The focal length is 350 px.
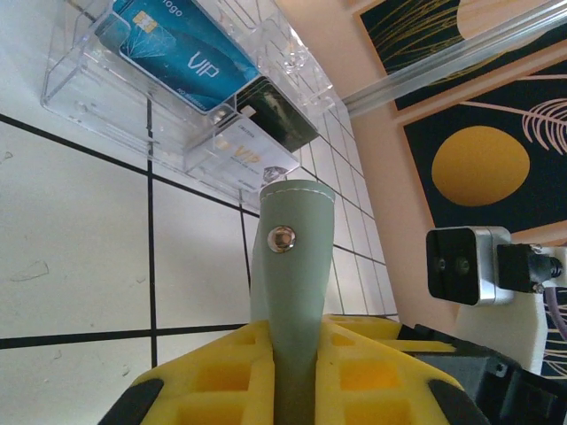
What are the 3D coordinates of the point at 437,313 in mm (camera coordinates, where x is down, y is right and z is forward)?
(199, 311, 699)

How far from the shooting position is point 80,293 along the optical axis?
0.550 ft

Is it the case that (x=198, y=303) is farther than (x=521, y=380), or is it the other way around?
(x=198, y=303)

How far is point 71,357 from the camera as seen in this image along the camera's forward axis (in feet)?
0.510

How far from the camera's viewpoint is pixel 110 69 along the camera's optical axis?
0.225 meters

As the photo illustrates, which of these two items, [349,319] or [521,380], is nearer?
[521,380]

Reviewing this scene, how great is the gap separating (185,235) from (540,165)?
2.391ft

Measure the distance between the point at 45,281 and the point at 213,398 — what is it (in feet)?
0.445

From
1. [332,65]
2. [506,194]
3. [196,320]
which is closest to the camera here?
[196,320]

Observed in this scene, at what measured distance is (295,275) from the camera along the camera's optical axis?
0.258ft

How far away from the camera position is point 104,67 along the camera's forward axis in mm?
222

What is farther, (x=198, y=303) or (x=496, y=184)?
(x=496, y=184)

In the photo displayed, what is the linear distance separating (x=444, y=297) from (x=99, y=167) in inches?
8.22

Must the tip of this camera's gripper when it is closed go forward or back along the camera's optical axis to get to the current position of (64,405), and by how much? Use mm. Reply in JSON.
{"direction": "forward", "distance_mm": 54}

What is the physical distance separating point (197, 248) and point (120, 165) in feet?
0.247

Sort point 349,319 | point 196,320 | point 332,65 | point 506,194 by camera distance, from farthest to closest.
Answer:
point 332,65 → point 506,194 → point 196,320 → point 349,319

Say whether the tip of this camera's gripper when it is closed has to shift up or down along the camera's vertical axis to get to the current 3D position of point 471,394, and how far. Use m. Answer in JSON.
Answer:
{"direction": "down", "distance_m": 0.038}

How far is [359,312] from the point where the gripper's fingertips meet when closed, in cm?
43.2

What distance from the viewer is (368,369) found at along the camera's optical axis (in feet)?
0.227

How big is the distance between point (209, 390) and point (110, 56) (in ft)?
0.669

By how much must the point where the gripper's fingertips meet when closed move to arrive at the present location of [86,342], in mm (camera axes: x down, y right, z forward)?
(26, -93, 69)

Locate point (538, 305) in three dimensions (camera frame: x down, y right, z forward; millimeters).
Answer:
(44, 125, 169)

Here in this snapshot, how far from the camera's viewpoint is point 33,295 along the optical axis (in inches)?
5.90

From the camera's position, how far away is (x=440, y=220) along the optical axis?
0.739 metres

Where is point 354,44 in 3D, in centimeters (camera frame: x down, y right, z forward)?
(-35.2, 15.1, 72.3)

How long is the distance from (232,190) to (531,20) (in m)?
0.789

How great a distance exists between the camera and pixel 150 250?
0.212 m
